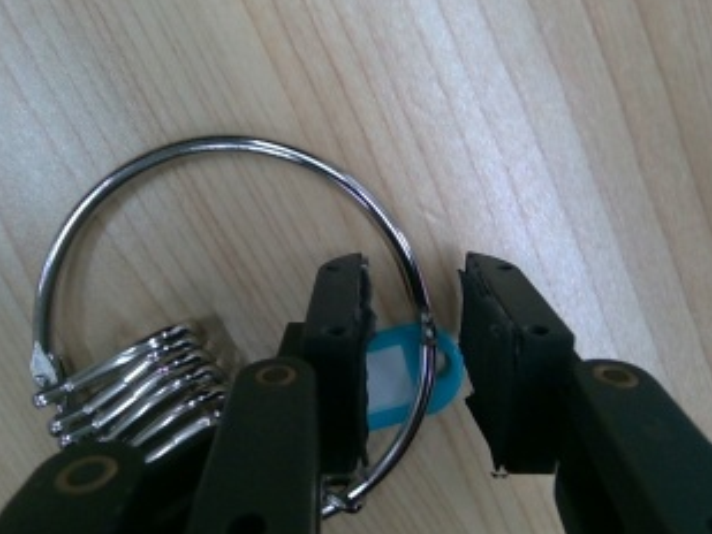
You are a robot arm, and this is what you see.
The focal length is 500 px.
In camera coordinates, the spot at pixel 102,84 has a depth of 104 millimetres.
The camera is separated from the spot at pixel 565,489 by 69 millimetres.
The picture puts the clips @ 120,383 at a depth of 105 millimetres.
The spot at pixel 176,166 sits 107 millimetres from the camera.
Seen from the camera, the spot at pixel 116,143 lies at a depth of 106 millimetres.
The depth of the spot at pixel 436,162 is 108 millimetres.
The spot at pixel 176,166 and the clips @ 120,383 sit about 47 millimetres from each other.
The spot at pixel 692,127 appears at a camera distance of 108 millimetres.
